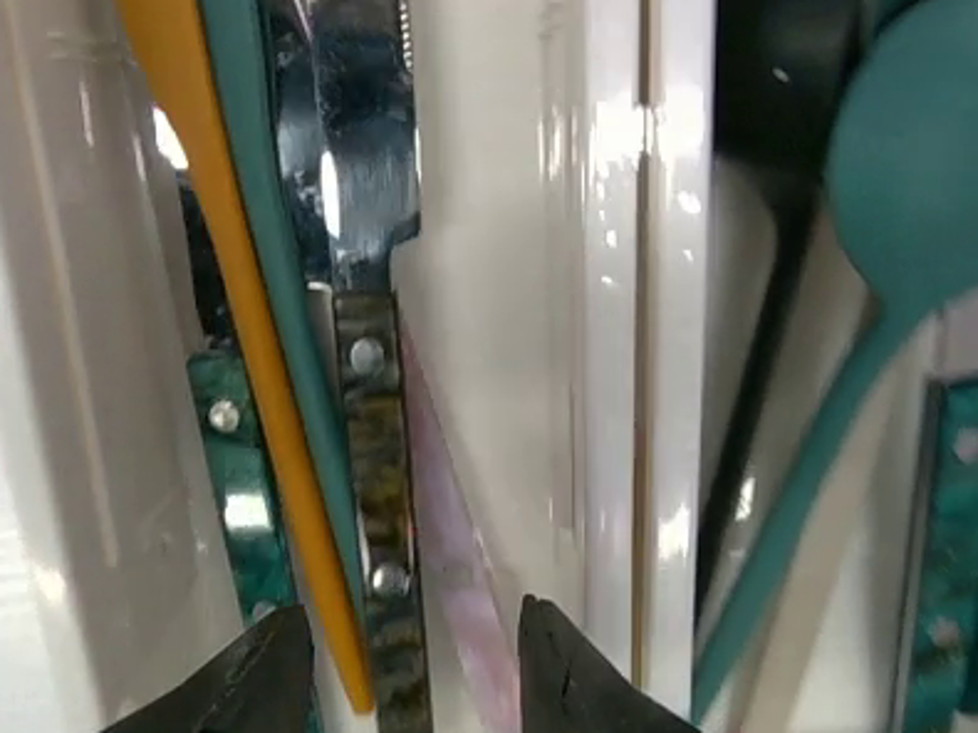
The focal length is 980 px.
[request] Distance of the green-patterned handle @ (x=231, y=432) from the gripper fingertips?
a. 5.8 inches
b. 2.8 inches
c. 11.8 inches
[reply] b.
